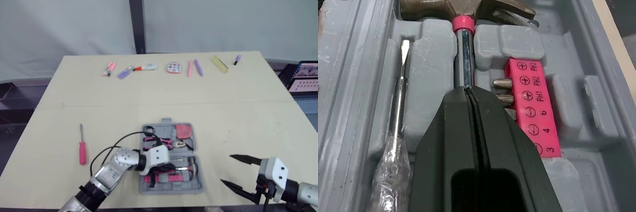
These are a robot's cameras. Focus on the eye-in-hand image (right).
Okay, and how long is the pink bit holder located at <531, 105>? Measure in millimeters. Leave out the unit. 42
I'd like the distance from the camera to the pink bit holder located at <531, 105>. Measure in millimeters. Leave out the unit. 98
